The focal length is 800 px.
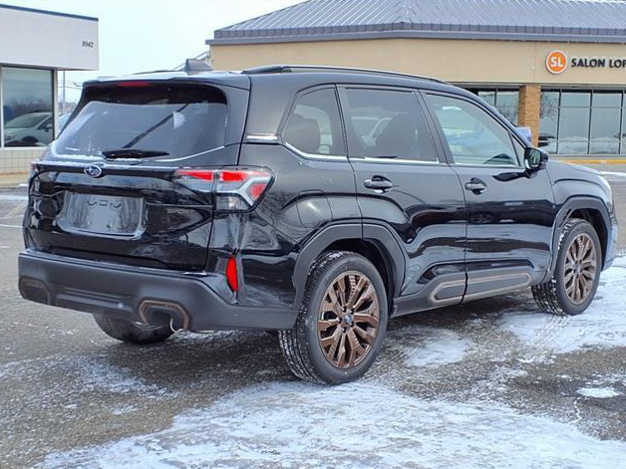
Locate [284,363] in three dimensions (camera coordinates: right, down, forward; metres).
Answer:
(-0.18, 0.84, 5.18)

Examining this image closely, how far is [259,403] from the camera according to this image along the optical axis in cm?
441

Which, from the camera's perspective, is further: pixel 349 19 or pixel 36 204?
pixel 349 19

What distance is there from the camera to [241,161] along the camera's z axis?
4206 millimetres

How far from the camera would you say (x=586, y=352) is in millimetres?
5397

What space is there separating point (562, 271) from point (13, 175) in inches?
752

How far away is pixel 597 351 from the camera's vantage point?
544 centimetres

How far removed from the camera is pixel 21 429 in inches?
166

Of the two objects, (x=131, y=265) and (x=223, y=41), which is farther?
(x=223, y=41)

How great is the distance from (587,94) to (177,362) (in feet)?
106

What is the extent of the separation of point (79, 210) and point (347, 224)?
1.53 metres

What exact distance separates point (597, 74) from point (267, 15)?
1416 cm

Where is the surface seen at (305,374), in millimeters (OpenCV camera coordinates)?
(-43, 803, 4586)

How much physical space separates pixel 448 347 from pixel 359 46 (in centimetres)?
2681

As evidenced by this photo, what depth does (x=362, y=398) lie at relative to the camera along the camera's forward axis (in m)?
4.46

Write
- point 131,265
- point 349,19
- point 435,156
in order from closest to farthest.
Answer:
point 131,265, point 435,156, point 349,19

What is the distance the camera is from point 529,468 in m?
3.53

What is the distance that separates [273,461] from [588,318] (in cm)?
364

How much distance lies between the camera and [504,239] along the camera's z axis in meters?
5.70

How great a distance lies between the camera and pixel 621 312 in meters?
6.53

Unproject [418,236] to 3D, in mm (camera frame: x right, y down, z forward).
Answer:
(659, 12, 5036)

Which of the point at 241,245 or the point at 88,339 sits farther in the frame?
the point at 88,339

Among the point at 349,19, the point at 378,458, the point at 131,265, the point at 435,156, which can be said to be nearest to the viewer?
the point at 378,458
